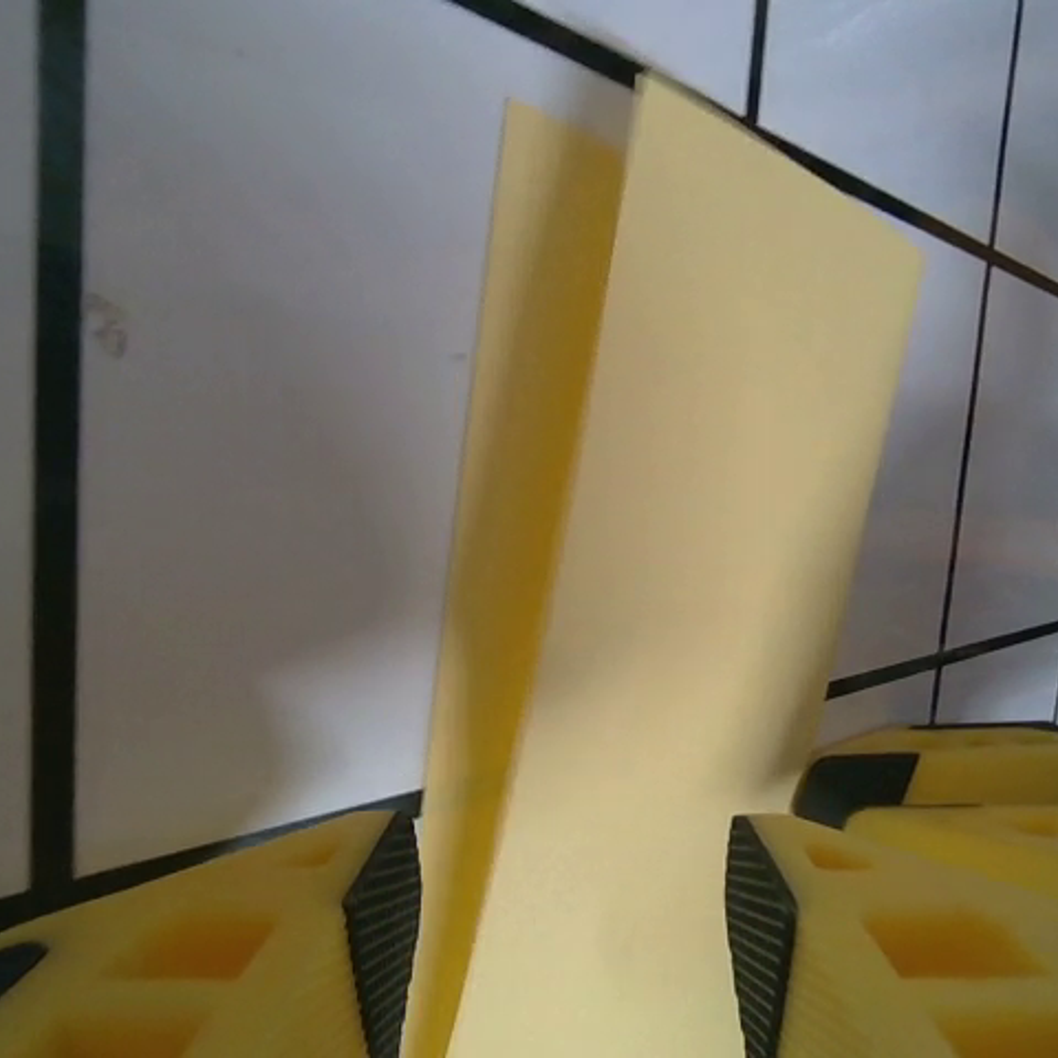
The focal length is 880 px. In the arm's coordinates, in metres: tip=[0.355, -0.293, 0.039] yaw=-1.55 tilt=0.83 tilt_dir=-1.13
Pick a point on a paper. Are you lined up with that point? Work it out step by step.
Paper: pixel (664, 699)
Going straight down, the gripper lands at: (422, 775)
Offset right in the picture ≈ 0.047 m
Offset up in the picture ≈ -0.001 m
Picture right, in the arm's axes = (cos(yaw), sin(yaw)) = (cos(-1.55), sin(-1.55)) = (0.021, -1.000)
Picture up, in the arm's axes = (-sin(yaw), cos(yaw)) = (1.000, 0.021)
Move = offset right · picture right + offset up · picture up = 0.047 · (0.021, -1.000) + (-0.001) · (1.000, 0.021) = (0.000, -0.047) m
Goal = tip + move = (0.355, -0.293) + (0.000, -0.047) = (0.355, -0.340) m
Distance to move = √(0.000² + (-0.047)²) = 0.047 m
Lined up (within 0.02 m)? 0.047 ≥ 0.02, so no
